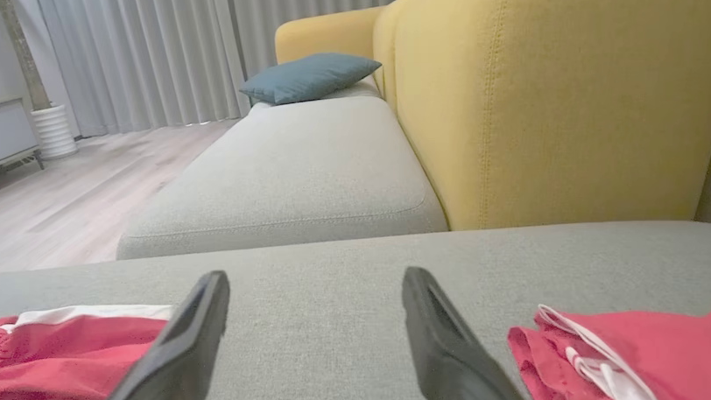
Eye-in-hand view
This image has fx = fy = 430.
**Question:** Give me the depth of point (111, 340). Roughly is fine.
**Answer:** Depth: 28cm.

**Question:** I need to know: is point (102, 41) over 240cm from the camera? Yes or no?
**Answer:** yes

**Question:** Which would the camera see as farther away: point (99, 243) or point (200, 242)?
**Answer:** My answer is point (99, 243).

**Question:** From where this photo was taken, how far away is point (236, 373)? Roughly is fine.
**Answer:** 29cm from the camera.

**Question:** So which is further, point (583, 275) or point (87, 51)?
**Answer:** Point (87, 51) is more distant.

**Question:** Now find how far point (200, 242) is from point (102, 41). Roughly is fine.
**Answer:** My estimate is 378cm.

